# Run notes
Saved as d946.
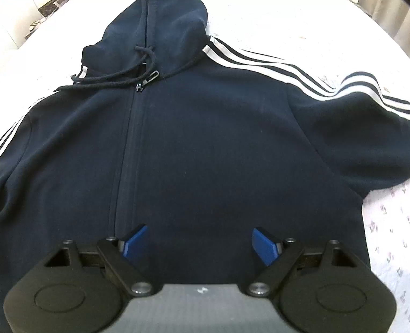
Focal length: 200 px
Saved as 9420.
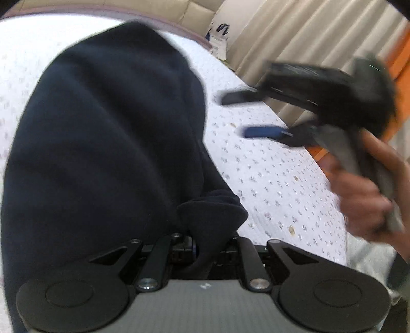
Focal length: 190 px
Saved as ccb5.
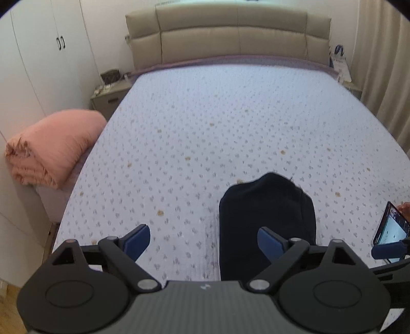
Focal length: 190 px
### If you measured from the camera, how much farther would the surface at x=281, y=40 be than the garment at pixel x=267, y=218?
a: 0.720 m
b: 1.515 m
a

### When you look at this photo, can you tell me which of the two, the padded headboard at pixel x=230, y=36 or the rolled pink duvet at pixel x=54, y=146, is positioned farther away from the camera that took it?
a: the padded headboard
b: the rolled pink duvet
a

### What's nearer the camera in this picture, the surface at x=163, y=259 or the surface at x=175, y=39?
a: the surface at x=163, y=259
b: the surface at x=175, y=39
a

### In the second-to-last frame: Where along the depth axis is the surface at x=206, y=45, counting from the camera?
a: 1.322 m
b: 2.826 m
a

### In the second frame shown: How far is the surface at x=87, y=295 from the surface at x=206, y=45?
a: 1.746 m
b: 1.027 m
a

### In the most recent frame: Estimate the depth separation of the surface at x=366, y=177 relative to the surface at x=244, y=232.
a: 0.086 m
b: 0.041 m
a

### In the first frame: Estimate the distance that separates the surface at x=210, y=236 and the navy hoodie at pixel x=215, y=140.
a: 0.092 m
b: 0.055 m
a

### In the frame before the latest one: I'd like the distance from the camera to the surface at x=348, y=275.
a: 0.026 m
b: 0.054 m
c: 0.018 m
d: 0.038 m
b

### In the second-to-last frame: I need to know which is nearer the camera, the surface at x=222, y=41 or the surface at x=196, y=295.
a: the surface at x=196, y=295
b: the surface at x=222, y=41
a

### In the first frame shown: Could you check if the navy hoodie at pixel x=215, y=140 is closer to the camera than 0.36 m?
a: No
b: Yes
b

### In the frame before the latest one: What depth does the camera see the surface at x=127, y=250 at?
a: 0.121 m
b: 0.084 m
b

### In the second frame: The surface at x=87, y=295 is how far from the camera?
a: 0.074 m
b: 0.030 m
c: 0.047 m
c

